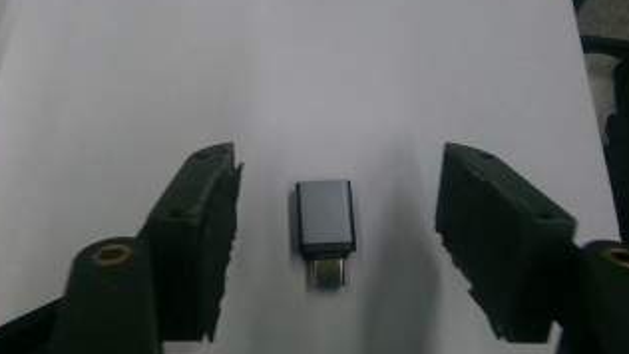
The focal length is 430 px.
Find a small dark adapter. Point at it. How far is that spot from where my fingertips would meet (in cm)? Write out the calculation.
Where the fingertips would meet: at (337, 178), depth ≈ 11.4 cm
Small dark adapter: at (325, 199), depth ≈ 11.1 cm
Forward = object depth - fingertip depth = 11.1 - 11.4 = -0.3 cm
Right of the fingertips ≈ -0.3 cm
Down from the fingertips ≈ 0.5 cm
Straight-line distance = √(forward² + right² + down²) = √((-0.3)² + (-0.3)² + 0.5²) = 0.7 cm
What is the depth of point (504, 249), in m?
0.072
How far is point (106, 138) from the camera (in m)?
0.124
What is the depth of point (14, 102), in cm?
12.7
